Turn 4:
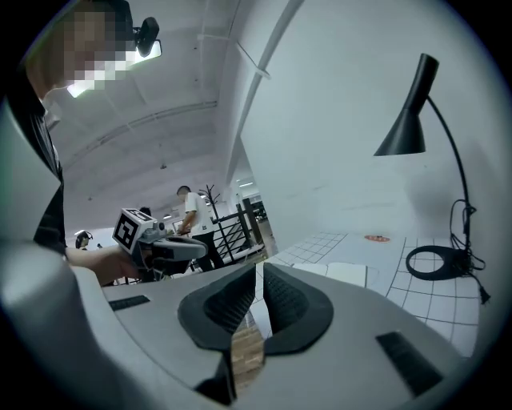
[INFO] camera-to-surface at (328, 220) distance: 27.9 inches
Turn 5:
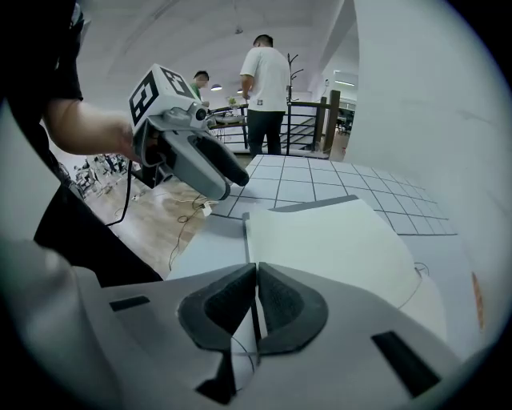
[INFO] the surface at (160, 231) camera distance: 44.9 inches
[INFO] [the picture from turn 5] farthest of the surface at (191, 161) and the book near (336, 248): the book near (336, 248)
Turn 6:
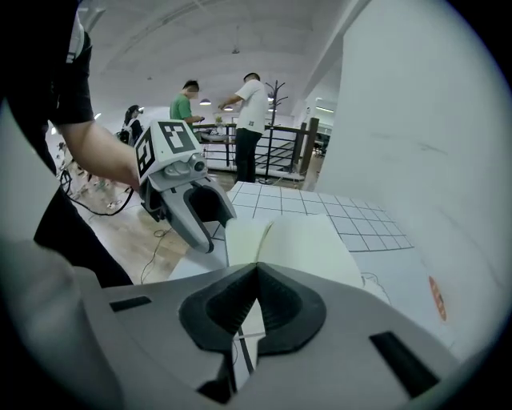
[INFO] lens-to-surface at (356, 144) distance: 24.0 inches
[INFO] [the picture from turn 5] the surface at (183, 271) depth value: 4.9 inches
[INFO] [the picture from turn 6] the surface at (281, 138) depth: 86.0 inches
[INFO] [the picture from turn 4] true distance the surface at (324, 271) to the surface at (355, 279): 5.1 inches
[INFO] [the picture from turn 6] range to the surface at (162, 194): 5.1 inches
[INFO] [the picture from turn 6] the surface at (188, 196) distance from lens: 6.1 inches
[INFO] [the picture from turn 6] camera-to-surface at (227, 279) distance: 3.0 inches
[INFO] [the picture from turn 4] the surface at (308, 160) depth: 29.0 inches
